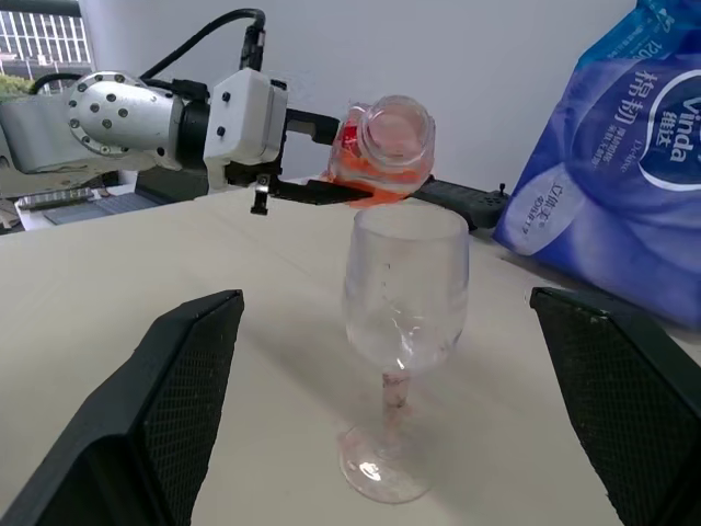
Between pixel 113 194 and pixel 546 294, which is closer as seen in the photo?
pixel 546 294

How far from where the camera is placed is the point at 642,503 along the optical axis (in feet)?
0.22

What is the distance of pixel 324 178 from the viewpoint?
305 mm

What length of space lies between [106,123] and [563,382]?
31.0cm

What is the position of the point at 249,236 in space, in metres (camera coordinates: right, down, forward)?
(-0.141, -0.040, 0.640)

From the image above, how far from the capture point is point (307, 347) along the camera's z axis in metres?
0.40

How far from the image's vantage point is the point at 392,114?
258 mm

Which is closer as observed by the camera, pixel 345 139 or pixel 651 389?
pixel 651 389

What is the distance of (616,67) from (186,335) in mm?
625

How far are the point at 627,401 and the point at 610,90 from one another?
577 millimetres

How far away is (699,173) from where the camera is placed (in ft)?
1.44

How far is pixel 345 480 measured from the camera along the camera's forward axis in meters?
0.28

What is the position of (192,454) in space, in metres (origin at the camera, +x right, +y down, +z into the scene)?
(-0.025, 0.032, 0.071)

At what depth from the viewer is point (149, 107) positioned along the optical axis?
0.29m

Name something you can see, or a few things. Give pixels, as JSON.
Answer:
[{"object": "glass", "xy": [404, 292]}]

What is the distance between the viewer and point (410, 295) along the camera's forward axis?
22.5 cm

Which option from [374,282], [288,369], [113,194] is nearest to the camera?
[374,282]

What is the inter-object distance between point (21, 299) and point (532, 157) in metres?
0.62
